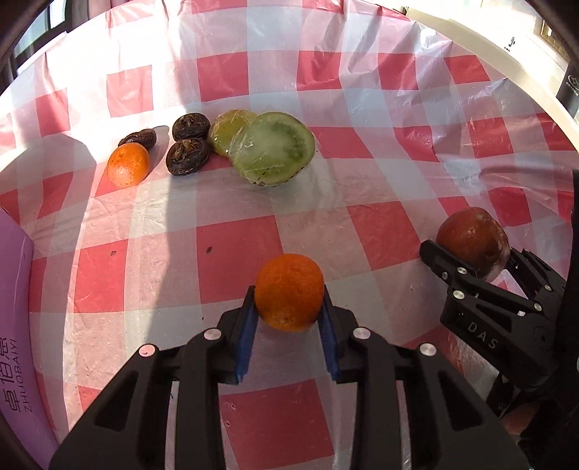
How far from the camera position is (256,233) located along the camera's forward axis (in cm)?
14.9

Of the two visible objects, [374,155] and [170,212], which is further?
[374,155]

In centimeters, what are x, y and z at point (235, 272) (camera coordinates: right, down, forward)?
(-3.3, 2.1, 13.5)

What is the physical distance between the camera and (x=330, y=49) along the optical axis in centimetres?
18.5

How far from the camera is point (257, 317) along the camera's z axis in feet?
0.34

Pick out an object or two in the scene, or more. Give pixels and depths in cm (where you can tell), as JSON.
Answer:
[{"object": "mandarin", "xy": [288, 291], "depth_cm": 9.6}, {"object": "tabletop", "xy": [380, 172], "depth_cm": 19.6}, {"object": "plastic-wrapped green half fruit", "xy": [273, 148], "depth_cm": 14.9}, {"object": "purple box", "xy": [16, 343]}]

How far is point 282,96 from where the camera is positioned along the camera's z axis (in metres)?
0.22

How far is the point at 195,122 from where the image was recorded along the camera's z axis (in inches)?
7.04

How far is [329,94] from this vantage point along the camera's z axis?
0.736 feet

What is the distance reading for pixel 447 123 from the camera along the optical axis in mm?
206

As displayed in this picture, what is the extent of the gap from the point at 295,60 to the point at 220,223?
7.92 inches

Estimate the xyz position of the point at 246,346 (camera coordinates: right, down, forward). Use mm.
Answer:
(-16, 42, 78)

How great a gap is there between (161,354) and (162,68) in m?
0.24

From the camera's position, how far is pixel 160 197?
15.7 cm

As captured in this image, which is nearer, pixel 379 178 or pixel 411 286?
pixel 411 286

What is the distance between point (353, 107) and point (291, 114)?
77 millimetres

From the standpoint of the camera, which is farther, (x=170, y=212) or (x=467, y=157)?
(x=467, y=157)

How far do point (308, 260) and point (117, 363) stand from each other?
138 mm
